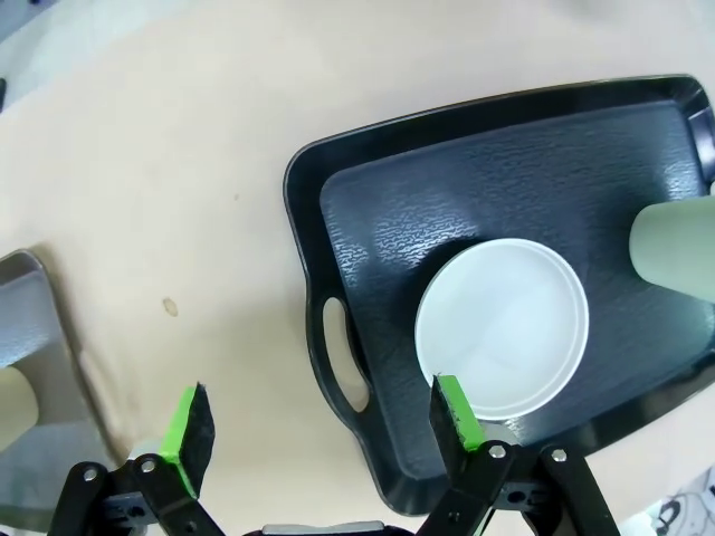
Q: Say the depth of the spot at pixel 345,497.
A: Roughly 307 mm.
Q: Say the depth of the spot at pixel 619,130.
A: Roughly 268 mm.
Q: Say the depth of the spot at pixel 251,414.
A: Roughly 299 mm.
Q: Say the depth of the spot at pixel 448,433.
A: Roughly 119 mm.
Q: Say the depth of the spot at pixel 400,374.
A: Roughly 290 mm.
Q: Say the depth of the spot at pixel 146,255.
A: Roughly 287 mm.
